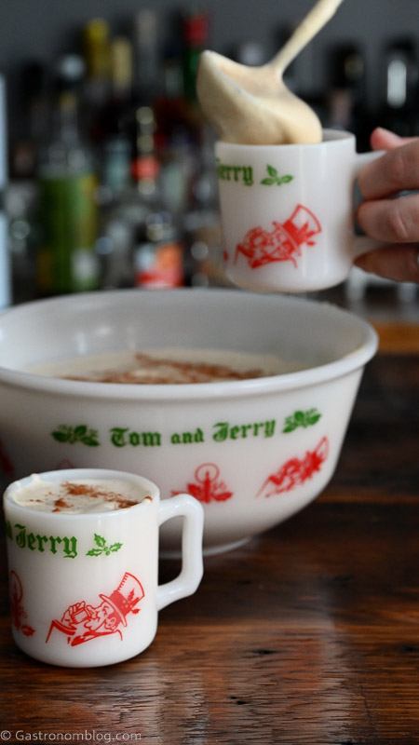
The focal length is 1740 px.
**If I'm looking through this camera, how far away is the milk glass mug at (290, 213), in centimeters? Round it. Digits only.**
98

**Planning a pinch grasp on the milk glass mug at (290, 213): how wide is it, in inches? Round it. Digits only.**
4

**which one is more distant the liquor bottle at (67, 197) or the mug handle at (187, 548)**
liquor bottle

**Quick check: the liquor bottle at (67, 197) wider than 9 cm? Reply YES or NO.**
NO

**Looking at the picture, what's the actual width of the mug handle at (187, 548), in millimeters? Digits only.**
26

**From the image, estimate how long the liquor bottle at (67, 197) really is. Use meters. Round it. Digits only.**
0.26

